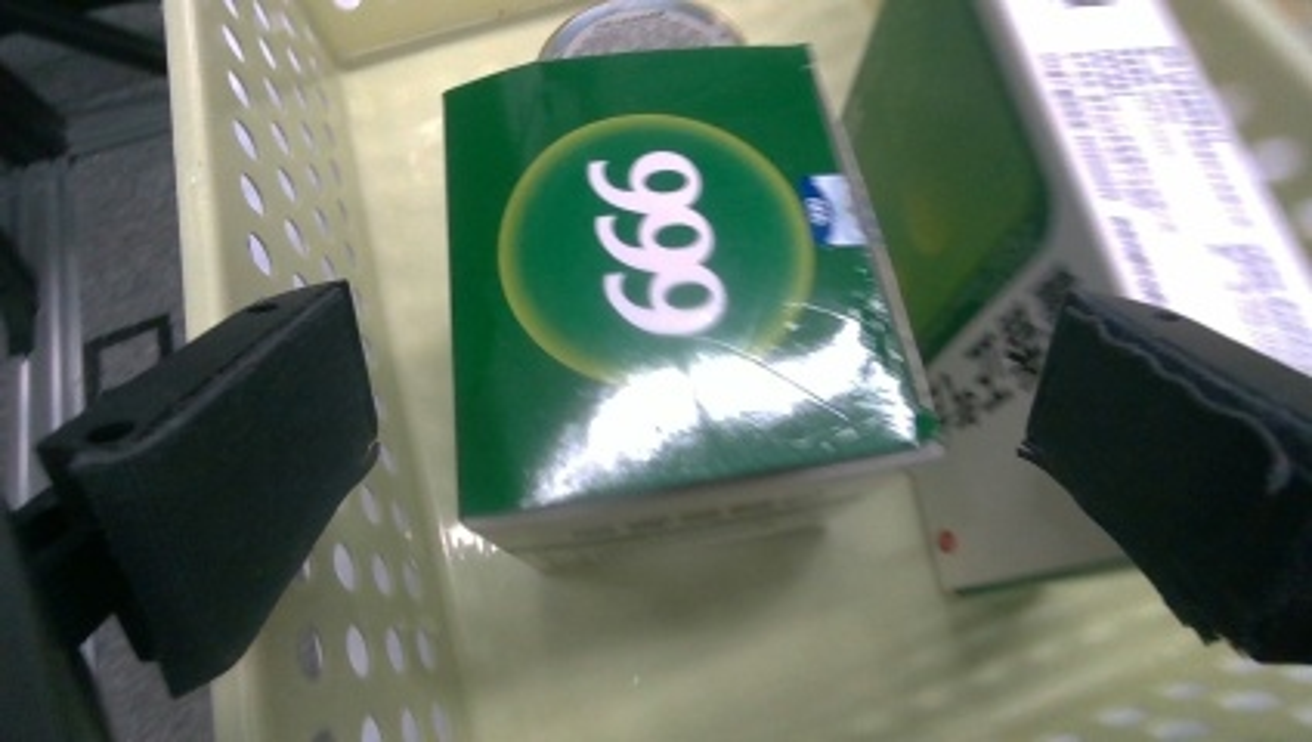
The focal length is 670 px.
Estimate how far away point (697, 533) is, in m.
0.153
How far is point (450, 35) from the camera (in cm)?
24.1
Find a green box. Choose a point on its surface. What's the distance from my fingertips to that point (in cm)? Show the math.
Where the fingertips would meet: at (685, 342), depth: about 10.8 cm
Green box: at (691, 391), depth: about 10.7 cm
Forward = object depth - fingertip depth = 10.7 - 10.8 = -0.1 cm
Right of the fingertips: about 0.1 cm
Down from the fingertips: about 0.8 cm
Straight-line distance = sqrt(forward^2 + right^2 + down^2) = sqrt((-0.1)^2 + 0.1^2 + 0.8^2) = 0.8 cm
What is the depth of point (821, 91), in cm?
13.0
